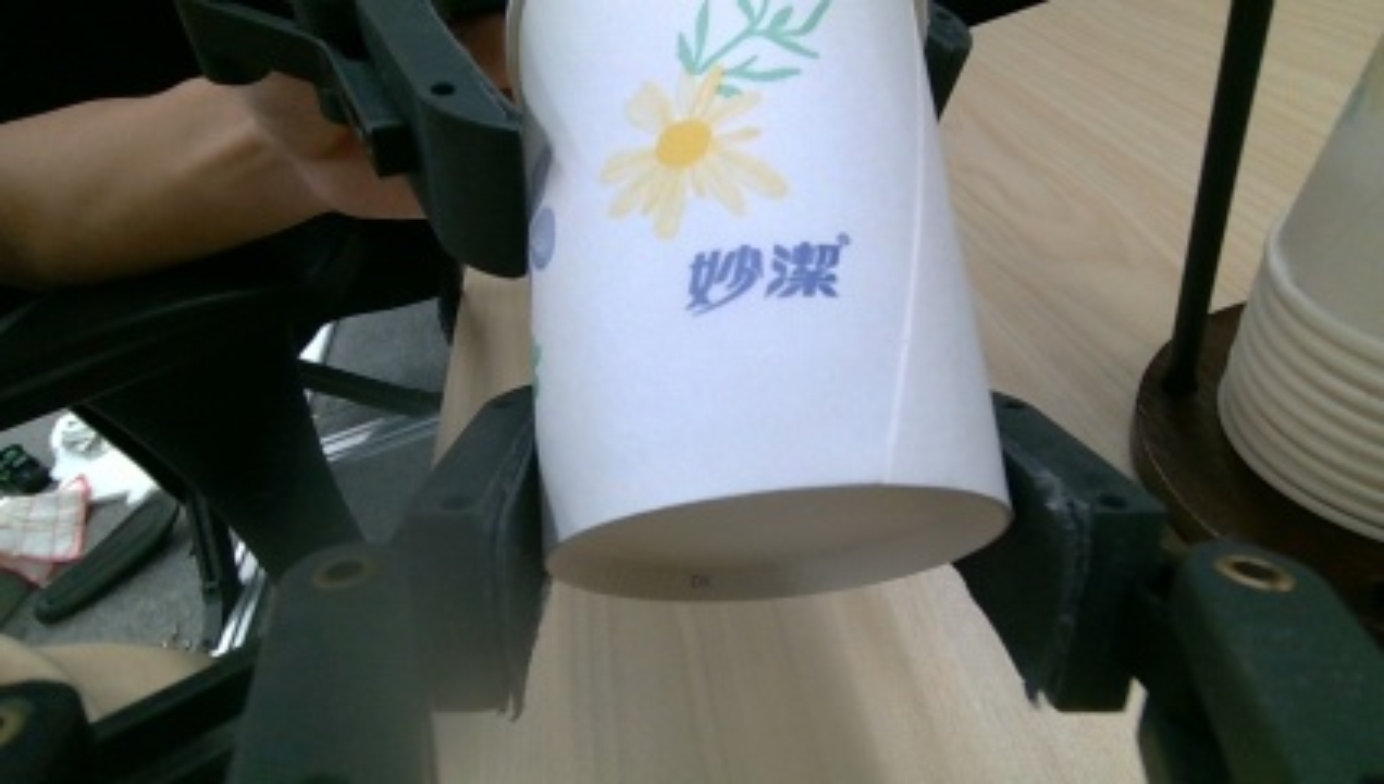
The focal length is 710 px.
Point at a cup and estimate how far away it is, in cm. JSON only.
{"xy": [771, 445], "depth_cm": 5.7}
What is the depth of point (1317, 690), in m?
0.05
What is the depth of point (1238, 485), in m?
0.16
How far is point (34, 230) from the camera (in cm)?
29.5
